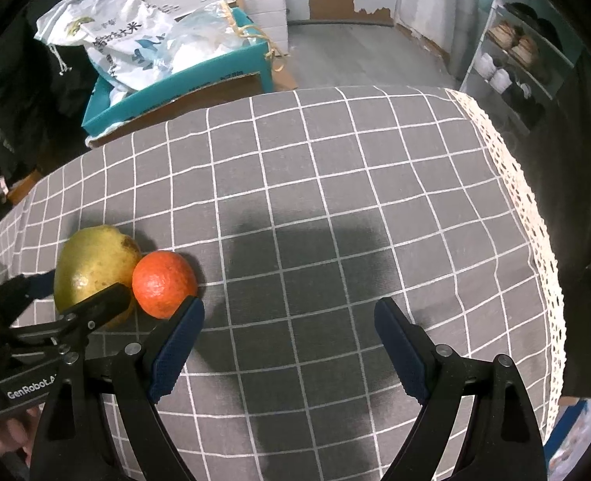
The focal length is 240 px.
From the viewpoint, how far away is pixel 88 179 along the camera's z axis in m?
0.182

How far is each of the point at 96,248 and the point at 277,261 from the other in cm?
12.6

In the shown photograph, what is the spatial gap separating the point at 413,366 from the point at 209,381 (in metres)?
0.134

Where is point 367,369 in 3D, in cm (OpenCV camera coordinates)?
(4.7, 8.4, 13.7)

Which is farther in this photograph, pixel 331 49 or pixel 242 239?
pixel 331 49

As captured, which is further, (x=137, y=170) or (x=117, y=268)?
(x=137, y=170)

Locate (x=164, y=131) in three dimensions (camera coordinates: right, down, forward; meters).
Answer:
(-0.120, -0.099, 0.181)

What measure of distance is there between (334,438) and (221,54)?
0.495 metres

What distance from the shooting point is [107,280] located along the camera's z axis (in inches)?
4.58

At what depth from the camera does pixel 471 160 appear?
16.4 cm

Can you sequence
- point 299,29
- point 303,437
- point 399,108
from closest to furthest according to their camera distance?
point 303,437, point 399,108, point 299,29

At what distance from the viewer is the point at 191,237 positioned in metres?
0.173

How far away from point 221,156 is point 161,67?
0.313 meters

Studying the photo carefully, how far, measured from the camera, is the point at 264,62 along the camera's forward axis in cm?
31.5

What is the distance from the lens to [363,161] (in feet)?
0.593

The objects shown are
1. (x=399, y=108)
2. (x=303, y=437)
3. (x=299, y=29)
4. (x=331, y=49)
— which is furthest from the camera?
(x=299, y=29)

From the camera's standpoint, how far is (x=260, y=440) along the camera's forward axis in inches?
4.73

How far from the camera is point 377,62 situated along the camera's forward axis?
2.743ft

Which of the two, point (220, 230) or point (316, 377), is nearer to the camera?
point (316, 377)

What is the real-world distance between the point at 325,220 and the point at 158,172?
151mm

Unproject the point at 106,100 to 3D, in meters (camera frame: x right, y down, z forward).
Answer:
(-0.398, -0.295, 0.327)

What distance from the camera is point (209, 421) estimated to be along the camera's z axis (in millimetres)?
126
